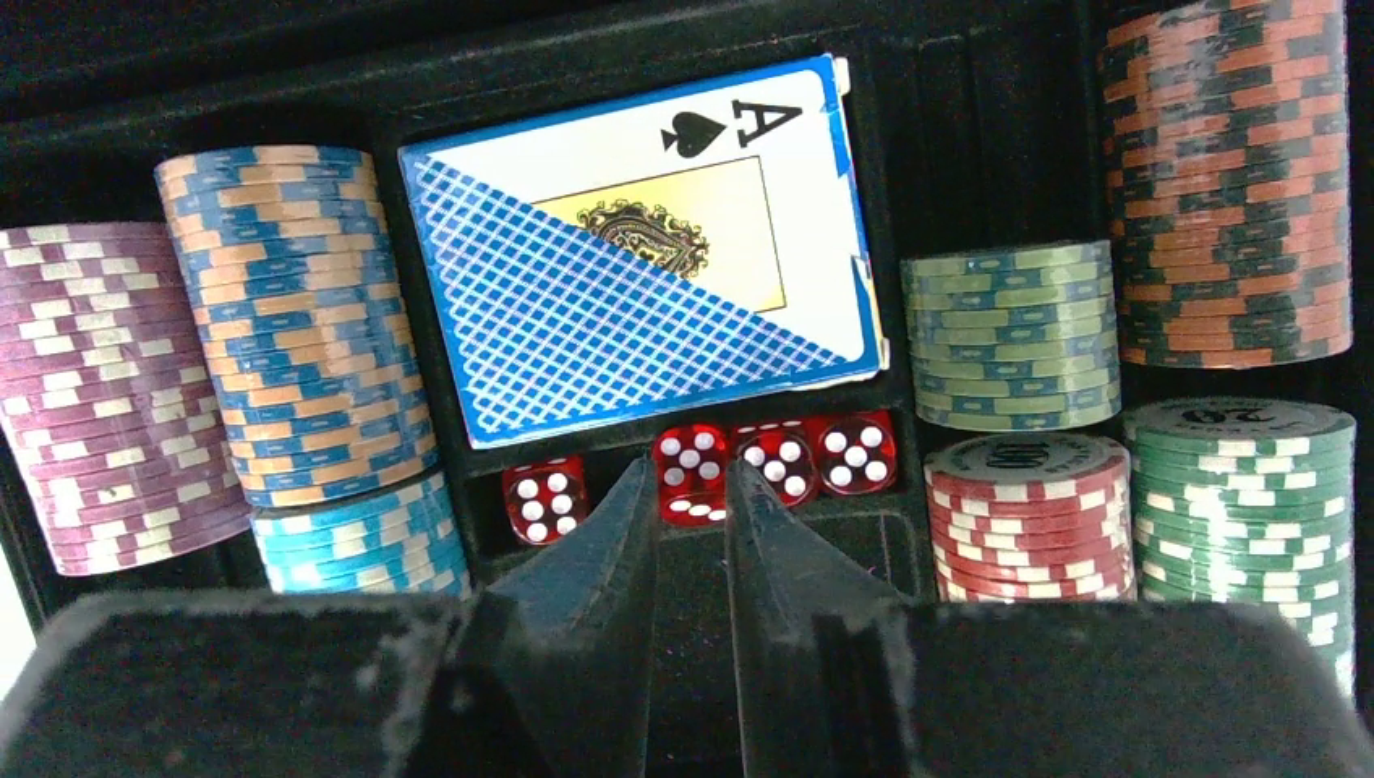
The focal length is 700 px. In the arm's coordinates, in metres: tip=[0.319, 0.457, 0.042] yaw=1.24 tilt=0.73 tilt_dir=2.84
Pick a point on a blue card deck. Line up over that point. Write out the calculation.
Blue card deck: pixel (632, 245)
Going straight down, the gripper lands at: (690, 468)
Error right in the picture ≈ -0.010 m
Error up in the picture ≈ 0.048 m
Picture right, in the arm's axes = (cos(yaw), sin(yaw)) = (cos(1.24), sin(1.24)) = (0.325, 0.946)
Picture up, in the arm's axes = (-sin(yaw), cos(yaw)) = (-0.946, 0.325)
Move = error right × picture right + error up × picture up = -0.010 × (0.325, 0.946) + 0.048 × (-0.946, 0.325) = (-0.049, 0.006) m
Goal = tip + move = (0.319, 0.457) + (-0.049, 0.006) = (0.270, 0.463) m
Distance to move = √((-0.049)² + 0.006²) = 0.049 m
Already lined up (within 0.02 m)? 0.049 ≥ 0.02, so no
